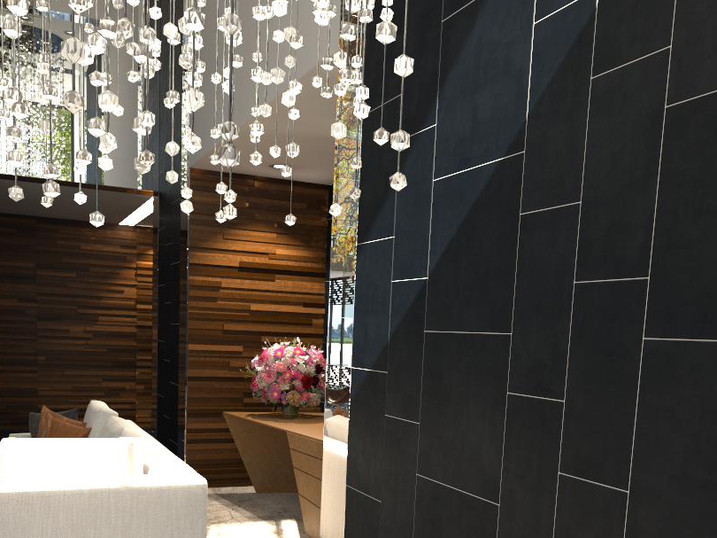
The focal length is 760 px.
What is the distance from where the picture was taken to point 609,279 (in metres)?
2.09

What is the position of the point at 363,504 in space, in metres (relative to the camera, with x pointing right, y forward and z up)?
(0.02, 3.31, -1.05)

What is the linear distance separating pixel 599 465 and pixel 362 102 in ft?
3.71

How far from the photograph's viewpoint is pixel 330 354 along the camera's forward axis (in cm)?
377

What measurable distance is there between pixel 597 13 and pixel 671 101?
1.36 feet

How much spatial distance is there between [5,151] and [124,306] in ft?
11.6

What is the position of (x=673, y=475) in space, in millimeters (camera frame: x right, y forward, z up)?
(765, 1804, -493)

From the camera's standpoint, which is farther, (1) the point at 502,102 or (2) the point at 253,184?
(2) the point at 253,184

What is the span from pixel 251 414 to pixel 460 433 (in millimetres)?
3966

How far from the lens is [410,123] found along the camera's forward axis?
10.5 feet

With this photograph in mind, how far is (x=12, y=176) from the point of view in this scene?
7591mm

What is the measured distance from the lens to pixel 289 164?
655 centimetres

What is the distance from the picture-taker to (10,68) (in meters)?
7.58

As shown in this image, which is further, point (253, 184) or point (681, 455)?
point (253, 184)

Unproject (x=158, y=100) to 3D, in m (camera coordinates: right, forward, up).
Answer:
(-2.00, 8.14, 1.63)

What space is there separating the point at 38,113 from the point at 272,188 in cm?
242

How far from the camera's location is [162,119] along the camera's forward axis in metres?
7.99

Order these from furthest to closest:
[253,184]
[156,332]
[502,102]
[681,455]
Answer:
[156,332] > [253,184] > [502,102] > [681,455]

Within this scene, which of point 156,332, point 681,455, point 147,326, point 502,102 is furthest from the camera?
point 147,326

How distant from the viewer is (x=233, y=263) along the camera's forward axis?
6919mm

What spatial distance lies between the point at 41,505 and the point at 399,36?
260 cm

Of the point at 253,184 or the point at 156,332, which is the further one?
the point at 156,332

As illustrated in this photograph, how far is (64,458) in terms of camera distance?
369 cm
